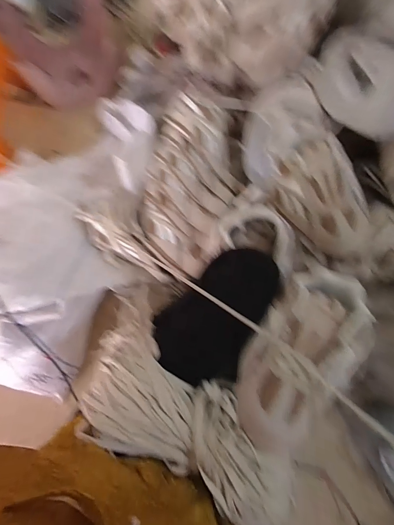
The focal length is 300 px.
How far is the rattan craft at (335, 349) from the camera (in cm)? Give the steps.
Endpoints: (354, 278), (249, 438)
True size ≈ 27.0 cm
Size in pixels = √((354 - 249)² + (438 - 278)²) = 191 px
Depth = focal length × true size / size in pixels = 300 × 27.0 / 191 = 42.4 cm
